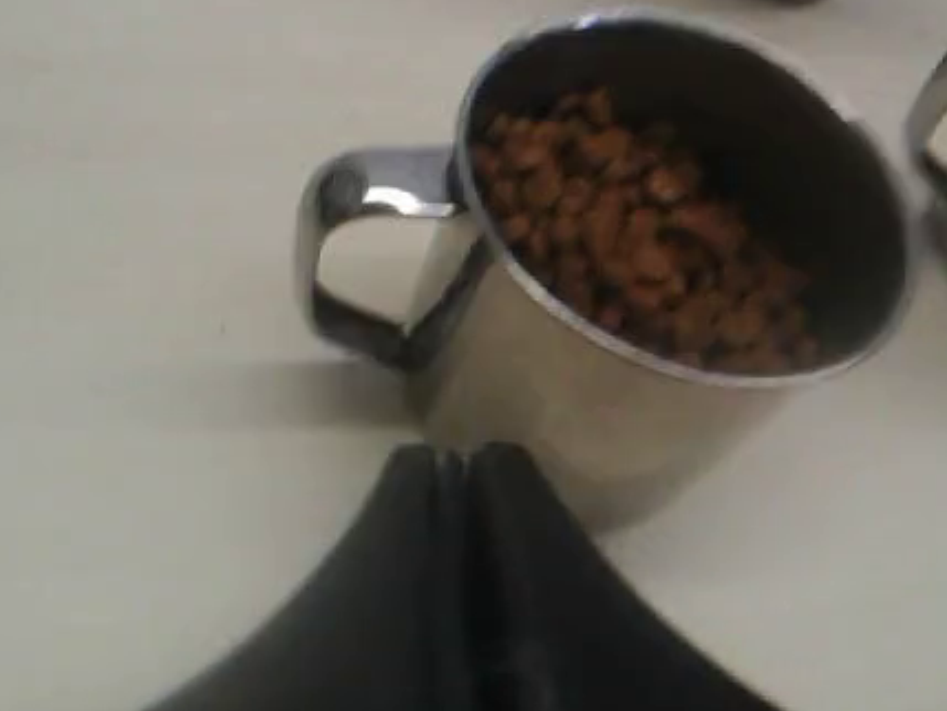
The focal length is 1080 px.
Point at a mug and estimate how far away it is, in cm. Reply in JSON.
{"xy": [499, 361], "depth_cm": 18.7}
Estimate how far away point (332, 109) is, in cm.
27.8
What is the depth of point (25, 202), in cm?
24.1
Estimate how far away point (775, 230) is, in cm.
22.8
